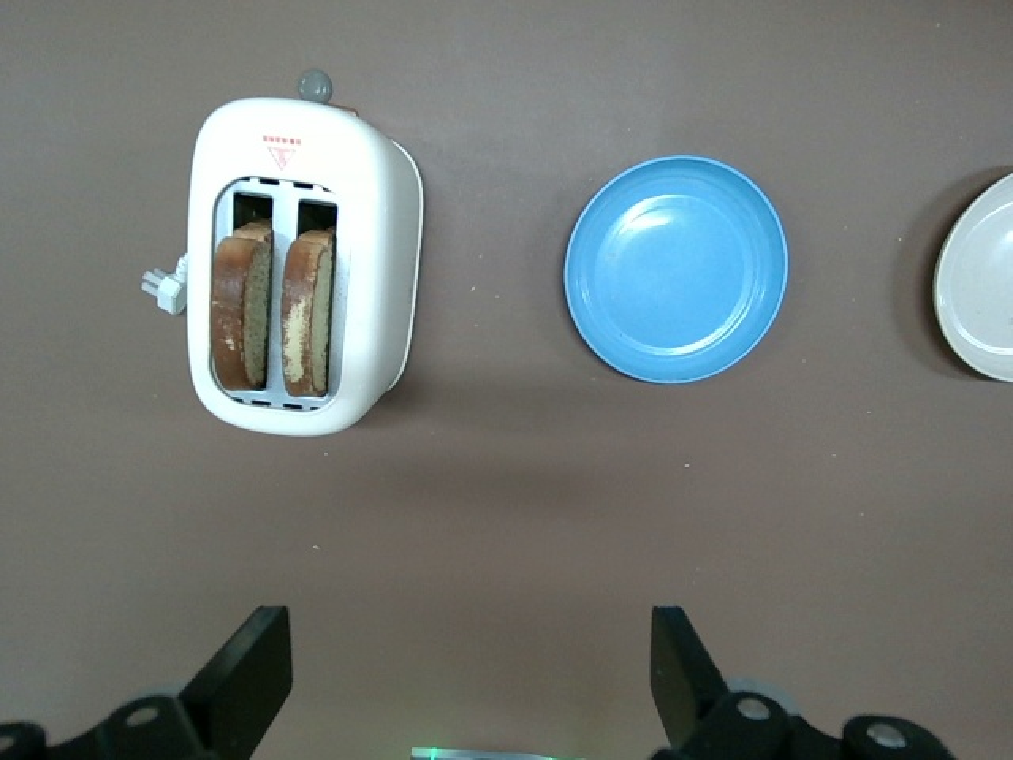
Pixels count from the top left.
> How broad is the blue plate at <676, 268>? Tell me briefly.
Close to 0.196m.
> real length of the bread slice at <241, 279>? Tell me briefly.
0.101m.
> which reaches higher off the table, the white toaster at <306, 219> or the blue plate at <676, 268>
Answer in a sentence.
The white toaster is taller.
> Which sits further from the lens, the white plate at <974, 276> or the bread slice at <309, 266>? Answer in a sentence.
The white plate sits farther back.
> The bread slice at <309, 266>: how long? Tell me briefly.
close to 0.101m
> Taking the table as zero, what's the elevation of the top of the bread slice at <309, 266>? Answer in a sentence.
Its top is 0.207m up.
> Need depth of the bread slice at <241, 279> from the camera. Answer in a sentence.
I'd estimate 0.362m.
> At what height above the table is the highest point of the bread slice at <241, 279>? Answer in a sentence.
It reaches 0.201m.
